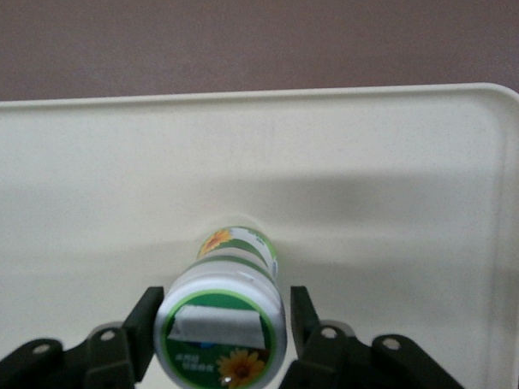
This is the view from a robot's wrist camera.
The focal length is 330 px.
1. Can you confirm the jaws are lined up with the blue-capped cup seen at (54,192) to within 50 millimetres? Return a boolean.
I'd need a view that shows the blue-capped cup, and this one doesn't.
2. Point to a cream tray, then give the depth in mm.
(382,191), 204 millimetres
